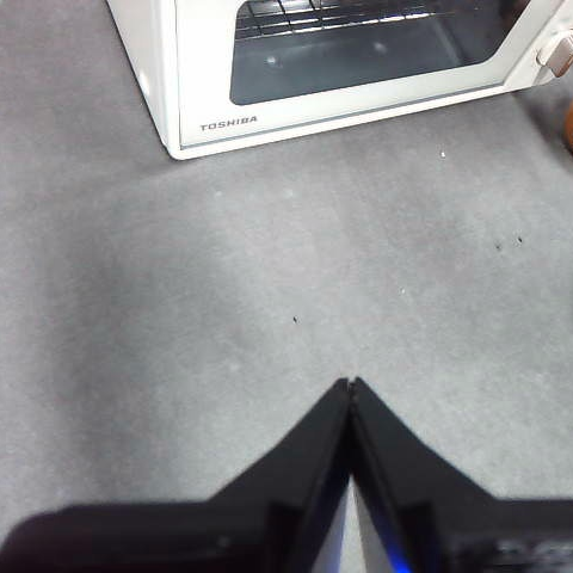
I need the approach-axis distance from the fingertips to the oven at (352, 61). 15.7 inches in the pointing direction.
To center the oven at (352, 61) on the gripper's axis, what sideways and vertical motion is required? Go 0.1 inches right and 3.5 inches up.
